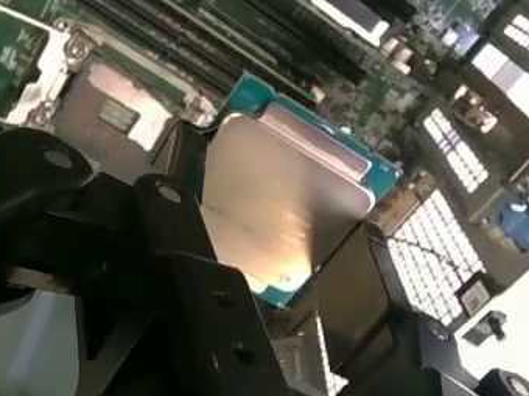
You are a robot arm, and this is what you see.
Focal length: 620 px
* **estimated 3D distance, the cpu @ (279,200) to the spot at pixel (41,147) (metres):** 0.060
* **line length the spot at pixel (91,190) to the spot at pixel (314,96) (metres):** 0.236
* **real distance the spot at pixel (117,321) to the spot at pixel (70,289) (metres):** 0.012
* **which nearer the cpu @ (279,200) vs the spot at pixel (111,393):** spot at pixel (111,393)
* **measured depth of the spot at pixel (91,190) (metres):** 0.109
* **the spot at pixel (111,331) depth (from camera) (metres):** 0.097
